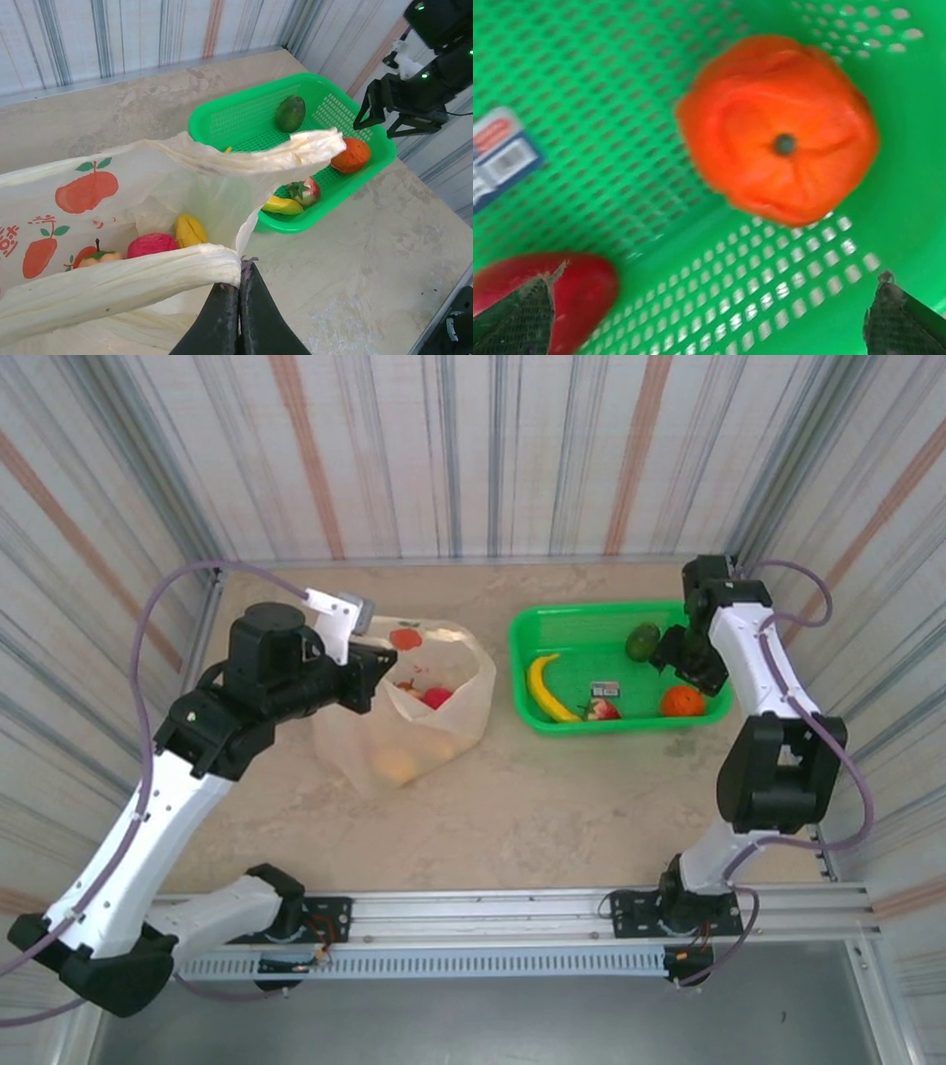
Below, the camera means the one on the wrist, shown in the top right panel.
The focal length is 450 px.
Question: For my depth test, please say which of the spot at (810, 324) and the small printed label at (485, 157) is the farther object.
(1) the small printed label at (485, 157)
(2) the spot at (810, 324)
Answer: (1)

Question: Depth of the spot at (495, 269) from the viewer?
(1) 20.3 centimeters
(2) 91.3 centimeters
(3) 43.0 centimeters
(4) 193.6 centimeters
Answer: (1)

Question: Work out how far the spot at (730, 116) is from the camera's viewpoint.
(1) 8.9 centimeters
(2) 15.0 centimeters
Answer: (2)

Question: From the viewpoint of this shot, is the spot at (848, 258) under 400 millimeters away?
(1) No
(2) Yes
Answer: (2)

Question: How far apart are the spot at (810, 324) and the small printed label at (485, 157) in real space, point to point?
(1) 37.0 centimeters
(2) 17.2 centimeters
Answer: (2)

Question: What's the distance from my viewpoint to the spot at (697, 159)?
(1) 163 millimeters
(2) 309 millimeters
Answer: (1)

